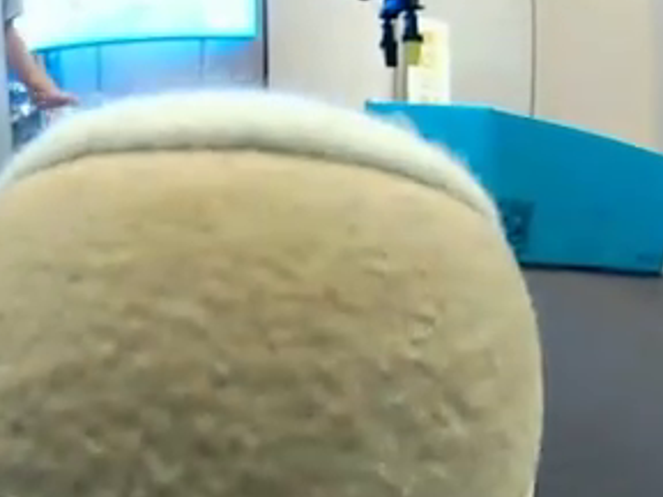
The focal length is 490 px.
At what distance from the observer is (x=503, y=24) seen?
7.558 feet

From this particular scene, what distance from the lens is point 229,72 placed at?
1.858m

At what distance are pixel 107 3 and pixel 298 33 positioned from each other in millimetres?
773

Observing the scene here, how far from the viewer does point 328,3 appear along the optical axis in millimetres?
1935

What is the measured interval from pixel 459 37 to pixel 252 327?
257.1 centimetres

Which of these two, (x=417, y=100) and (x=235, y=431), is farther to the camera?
(x=417, y=100)

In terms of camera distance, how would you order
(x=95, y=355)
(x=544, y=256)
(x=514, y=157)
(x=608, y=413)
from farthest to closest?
(x=544, y=256), (x=514, y=157), (x=608, y=413), (x=95, y=355)

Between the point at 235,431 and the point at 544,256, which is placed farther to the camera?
the point at 544,256

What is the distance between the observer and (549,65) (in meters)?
2.400

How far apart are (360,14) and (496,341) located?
2.257 meters

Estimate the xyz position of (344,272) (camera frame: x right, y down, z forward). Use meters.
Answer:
(0.001, 0.002, 0.044)

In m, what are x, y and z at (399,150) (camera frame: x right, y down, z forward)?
(0.008, -0.011, 0.053)

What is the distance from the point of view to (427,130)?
1.727 feet

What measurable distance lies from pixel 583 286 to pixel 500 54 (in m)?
2.327

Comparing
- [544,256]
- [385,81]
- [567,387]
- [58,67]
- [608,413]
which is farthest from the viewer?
[385,81]

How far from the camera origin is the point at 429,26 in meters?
2.199

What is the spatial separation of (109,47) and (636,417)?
2.081 metres

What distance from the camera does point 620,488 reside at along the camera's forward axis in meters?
0.161

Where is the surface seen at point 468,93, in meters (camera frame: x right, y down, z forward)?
(0.728, -0.815, 2.368)

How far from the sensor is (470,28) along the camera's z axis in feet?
7.430

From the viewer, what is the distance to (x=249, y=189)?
45 millimetres

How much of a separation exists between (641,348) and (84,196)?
14.36 inches

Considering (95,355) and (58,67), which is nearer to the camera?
(95,355)
